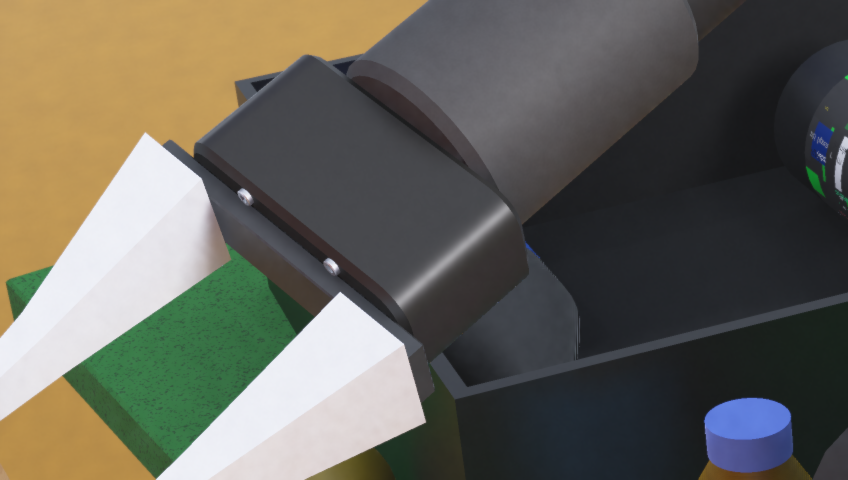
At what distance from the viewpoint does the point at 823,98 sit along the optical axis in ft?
4.152

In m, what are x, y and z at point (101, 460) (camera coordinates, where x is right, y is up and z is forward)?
(-0.390, -0.267, 2.948)

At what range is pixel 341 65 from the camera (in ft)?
4.212

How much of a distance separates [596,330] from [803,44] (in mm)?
240

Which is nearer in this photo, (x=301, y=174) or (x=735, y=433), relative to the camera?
(x=301, y=174)

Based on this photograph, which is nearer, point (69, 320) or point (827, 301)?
point (69, 320)

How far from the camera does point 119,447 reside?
2.972m

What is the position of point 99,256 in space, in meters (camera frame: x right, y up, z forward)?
(-0.084, -0.004, 0.633)

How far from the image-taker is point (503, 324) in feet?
3.597

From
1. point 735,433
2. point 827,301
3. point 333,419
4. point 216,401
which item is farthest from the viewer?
point 216,401

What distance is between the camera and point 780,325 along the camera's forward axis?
95.0cm

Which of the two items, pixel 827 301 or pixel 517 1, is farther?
pixel 827 301

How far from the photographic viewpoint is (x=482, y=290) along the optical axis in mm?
626

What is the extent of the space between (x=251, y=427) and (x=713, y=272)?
69.7 centimetres

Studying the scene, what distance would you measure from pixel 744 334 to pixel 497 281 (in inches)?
13.24

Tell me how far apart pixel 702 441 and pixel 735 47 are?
43.2cm

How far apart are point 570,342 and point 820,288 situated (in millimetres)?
186

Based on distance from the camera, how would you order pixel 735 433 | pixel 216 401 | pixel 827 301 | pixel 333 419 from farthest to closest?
pixel 216 401, pixel 827 301, pixel 735 433, pixel 333 419

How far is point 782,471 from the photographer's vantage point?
2.787 ft

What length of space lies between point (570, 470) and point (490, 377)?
149 mm

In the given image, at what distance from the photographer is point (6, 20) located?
15.094ft

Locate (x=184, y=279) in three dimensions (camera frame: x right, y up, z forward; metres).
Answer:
(-0.064, -0.011, 0.655)

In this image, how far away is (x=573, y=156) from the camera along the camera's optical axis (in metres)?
0.645
